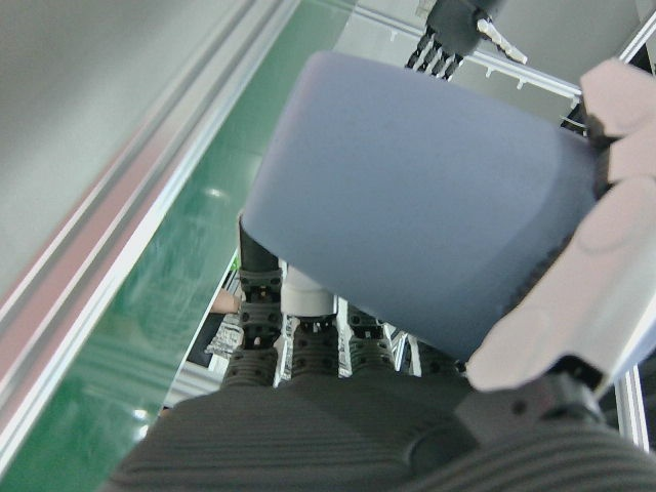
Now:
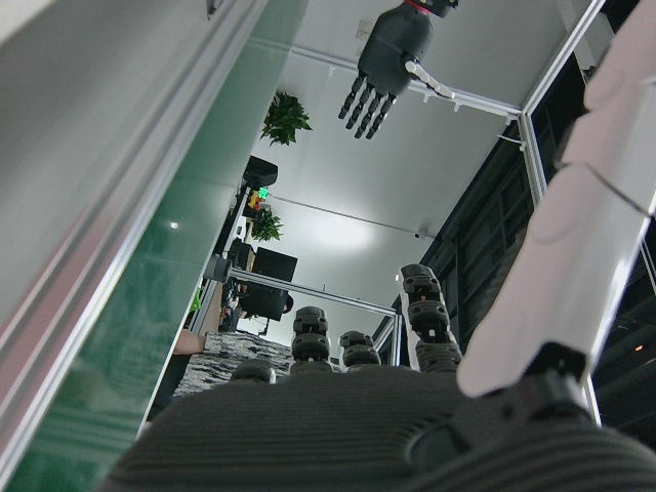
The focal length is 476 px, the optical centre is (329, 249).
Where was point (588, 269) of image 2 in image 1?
moved
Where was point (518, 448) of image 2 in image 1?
on the gripper
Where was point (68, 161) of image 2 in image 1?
[135, 98]
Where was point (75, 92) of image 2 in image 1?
[148, 28]
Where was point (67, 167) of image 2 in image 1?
[133, 104]
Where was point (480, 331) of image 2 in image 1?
on the gripper
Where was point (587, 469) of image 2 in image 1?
on the gripper
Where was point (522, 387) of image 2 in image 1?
on the gripper
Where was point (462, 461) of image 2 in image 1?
on the gripper
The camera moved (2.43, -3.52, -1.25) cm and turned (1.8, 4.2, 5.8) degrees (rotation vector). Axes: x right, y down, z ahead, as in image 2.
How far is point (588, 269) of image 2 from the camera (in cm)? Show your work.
Same point in image 1: it moved, so can't triangulate
Depth ≈ 9.1 cm
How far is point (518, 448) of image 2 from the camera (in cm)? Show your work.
Same point in image 1: it moves with the camera, so can't triangulate
Depth ≈ 7.6 cm
